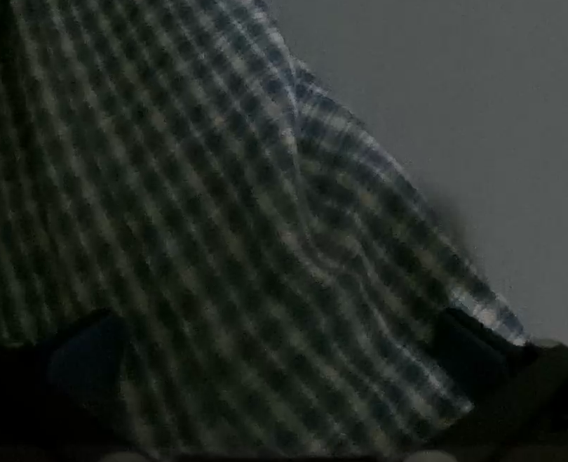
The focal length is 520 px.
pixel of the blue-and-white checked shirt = x=130, y=119
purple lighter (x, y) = no purple lighter in view
